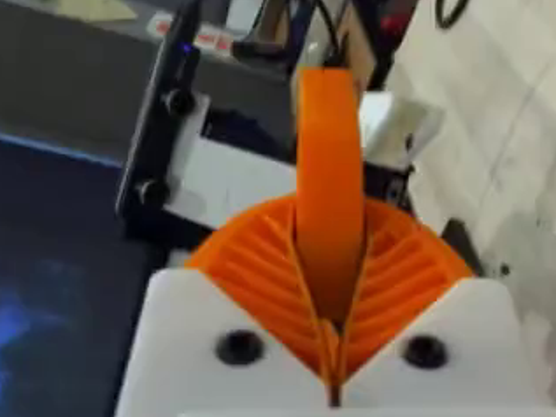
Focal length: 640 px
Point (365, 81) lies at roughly 58.2 in from the camera.
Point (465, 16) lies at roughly 29.0 in from the camera.
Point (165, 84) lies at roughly 16.6 in from the camera.
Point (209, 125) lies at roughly 17.1 in from the camera.
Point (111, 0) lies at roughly 131.9 in from the camera.
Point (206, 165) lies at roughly 16.8 in from the camera.
